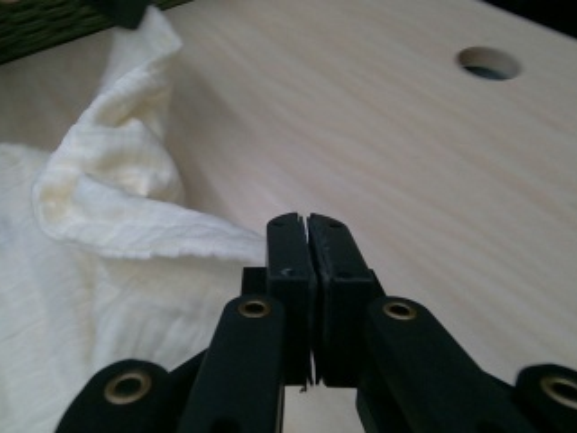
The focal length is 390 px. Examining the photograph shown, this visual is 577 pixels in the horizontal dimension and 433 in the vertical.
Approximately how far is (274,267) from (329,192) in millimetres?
161

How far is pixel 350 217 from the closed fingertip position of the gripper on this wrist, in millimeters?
119

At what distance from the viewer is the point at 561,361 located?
7.06 inches

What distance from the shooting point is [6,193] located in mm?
234

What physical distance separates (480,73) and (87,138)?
0.31 meters

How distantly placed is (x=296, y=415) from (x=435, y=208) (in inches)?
5.39

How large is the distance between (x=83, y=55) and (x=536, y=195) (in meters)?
0.36

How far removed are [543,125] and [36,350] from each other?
33.2 centimetres

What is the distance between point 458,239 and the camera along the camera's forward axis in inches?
8.59

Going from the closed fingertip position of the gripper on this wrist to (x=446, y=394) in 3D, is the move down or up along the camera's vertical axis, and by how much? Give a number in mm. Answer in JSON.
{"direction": "down", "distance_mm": 17}

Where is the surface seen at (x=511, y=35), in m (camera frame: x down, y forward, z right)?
(-0.156, 0.347, 0.191)

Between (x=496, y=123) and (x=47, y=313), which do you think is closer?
(x=47, y=313)

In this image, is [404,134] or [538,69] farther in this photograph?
[538,69]

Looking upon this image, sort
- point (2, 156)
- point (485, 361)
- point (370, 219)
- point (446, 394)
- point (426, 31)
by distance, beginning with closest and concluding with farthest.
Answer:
point (446, 394)
point (485, 361)
point (370, 219)
point (2, 156)
point (426, 31)

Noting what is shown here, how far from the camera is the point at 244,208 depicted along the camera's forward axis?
9.02 inches

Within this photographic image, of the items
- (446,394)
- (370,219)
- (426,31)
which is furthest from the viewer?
(426,31)

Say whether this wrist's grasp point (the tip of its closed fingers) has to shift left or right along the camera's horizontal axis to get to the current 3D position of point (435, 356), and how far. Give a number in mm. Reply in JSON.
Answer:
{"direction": "right", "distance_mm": 20}

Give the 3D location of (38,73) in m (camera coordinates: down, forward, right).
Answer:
(-0.121, 0.316, -0.211)

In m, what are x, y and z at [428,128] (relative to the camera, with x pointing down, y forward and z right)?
(-0.060, 0.272, 0.094)

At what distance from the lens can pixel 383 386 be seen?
0.222 feet

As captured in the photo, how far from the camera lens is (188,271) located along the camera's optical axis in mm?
186

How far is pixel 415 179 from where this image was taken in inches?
9.60

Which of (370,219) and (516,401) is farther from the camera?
(370,219)

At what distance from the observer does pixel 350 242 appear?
9.1cm

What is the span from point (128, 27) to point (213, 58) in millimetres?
120

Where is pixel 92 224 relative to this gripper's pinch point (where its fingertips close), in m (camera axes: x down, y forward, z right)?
(-0.003, 0.071, -0.096)

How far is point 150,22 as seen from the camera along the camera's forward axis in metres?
0.21
